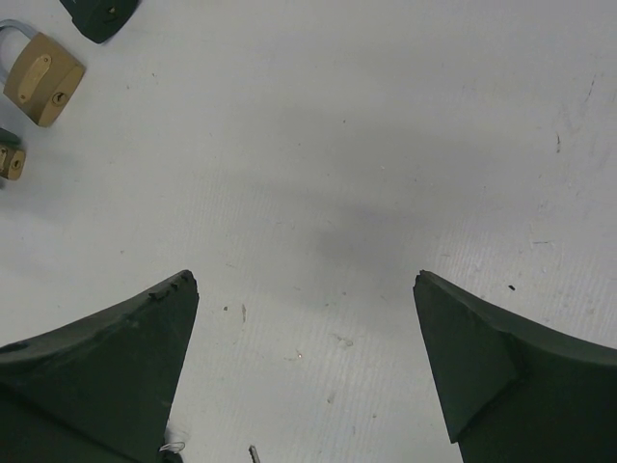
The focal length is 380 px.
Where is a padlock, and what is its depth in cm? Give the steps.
Position in the image: (12, 154)
Edges: (13, 134), (13, 179)
Size in the image = 179 − 134 = 45 px
Physical size ≈ 4.2 cm
Depth = focal length × physical size ÷ size in the image = 380 × 4.2 ÷ 45 = 35.5 cm
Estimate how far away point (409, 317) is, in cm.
28.2
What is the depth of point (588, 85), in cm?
25.1
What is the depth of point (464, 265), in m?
0.272
